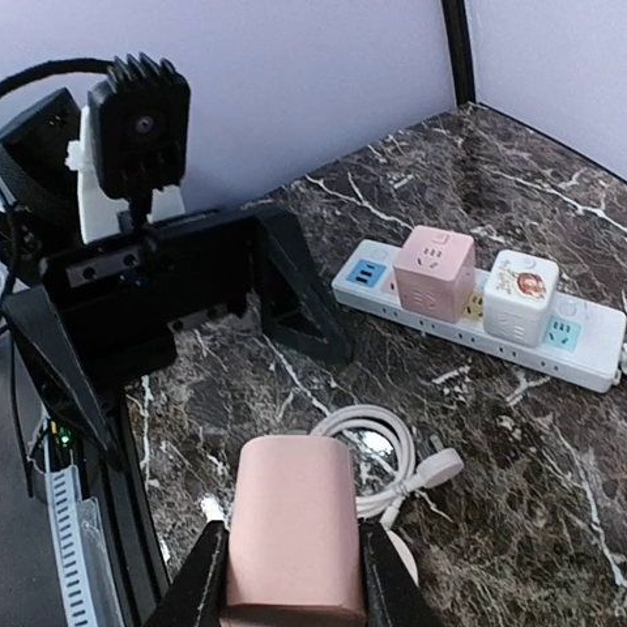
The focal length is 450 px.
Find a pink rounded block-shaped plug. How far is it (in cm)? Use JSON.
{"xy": [434, 261], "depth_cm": 37.3}
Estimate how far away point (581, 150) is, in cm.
55.9
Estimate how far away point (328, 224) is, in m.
0.593
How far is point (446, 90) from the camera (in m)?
0.744
